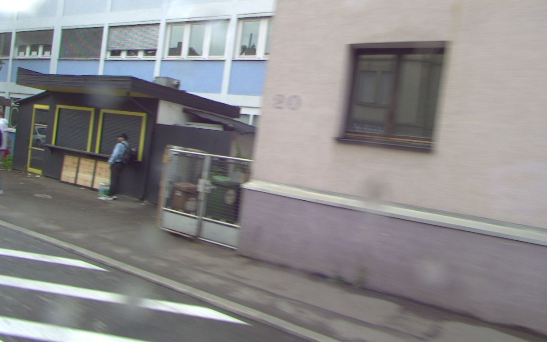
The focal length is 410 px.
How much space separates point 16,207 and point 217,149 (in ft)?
13.9

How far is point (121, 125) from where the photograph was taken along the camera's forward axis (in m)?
11.8

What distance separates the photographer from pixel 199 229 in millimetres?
7381

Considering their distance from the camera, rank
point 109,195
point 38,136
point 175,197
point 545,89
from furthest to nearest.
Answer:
1. point 38,136
2. point 109,195
3. point 175,197
4. point 545,89

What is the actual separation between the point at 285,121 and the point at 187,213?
2694mm

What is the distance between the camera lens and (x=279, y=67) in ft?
21.4

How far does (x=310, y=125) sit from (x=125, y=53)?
14625 mm

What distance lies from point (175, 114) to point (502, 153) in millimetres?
8710

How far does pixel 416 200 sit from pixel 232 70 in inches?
427

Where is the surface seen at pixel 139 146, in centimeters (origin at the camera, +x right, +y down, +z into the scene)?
(-353, -63, 1119)

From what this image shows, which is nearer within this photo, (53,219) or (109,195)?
(53,219)

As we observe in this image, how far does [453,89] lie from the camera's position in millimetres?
5050

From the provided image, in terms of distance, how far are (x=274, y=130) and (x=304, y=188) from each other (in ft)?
3.45

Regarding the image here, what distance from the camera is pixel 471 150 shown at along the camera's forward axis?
4.90 m

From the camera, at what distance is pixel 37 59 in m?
22.1

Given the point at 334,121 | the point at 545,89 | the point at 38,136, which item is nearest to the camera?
the point at 545,89

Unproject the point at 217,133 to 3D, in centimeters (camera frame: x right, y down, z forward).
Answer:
(-133, -86, 990)

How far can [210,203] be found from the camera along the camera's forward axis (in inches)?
336

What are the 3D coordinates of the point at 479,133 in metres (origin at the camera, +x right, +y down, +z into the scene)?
(2.50, -0.43, 4.86)

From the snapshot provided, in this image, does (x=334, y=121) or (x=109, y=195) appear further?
(x=109, y=195)

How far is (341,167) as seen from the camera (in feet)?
19.2

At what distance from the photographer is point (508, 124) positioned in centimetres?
469

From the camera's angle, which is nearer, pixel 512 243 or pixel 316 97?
pixel 512 243
